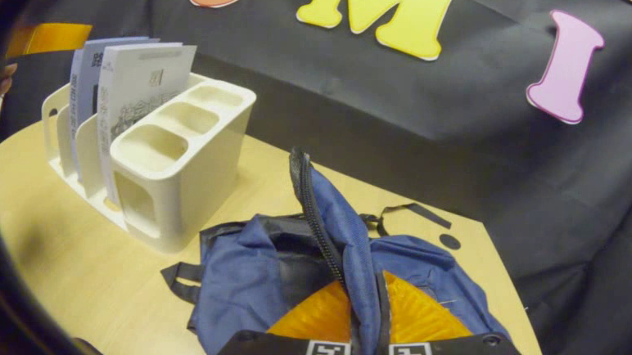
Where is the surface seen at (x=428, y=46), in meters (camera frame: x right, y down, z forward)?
(0.229, -0.326, 0.480)

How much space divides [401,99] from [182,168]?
465 millimetres

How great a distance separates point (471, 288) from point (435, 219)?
0.945ft

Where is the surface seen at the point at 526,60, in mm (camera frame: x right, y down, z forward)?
(437, -293, 395)

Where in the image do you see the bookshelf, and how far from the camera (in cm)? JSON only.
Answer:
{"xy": [183, 169], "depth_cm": 26.2}

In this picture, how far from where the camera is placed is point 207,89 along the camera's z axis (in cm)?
39.6

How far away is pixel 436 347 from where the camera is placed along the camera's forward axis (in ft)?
0.20

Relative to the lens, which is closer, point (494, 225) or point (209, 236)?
point (209, 236)

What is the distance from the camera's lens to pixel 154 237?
30.1cm

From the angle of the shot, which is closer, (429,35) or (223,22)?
(429,35)

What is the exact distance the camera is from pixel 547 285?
0.52 meters

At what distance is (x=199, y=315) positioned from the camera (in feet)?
0.72

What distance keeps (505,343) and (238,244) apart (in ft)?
1.04

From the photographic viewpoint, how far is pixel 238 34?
1.988 feet

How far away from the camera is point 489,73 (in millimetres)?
443

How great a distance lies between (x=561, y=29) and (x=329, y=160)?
692 mm

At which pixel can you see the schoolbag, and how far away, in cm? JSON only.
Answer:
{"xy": [257, 275], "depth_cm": 28.9}

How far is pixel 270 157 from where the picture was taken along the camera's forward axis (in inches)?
25.26

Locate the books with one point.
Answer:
(127, 83)

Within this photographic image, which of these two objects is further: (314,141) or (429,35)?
(314,141)
